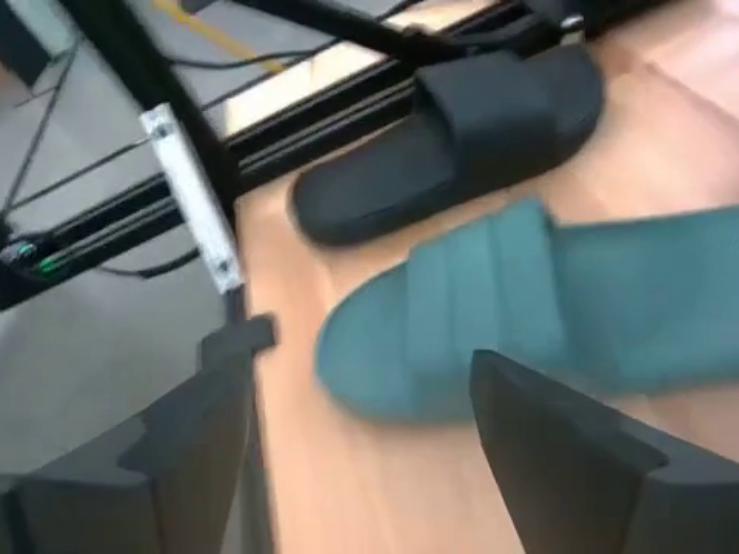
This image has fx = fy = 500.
In end-effector terms, how much left/right and up/down until the tool tip points at the black slide at <501, 122>? 10.2 cm to the right / 3.9 cm up.
whats the distance gripper tips -> the teal slide at <655, 305> About 18.1 cm.
The black slide at <501, 122>: still ahead of the fingertips after they advance 49 cm in the direction they face? (yes/no) No.
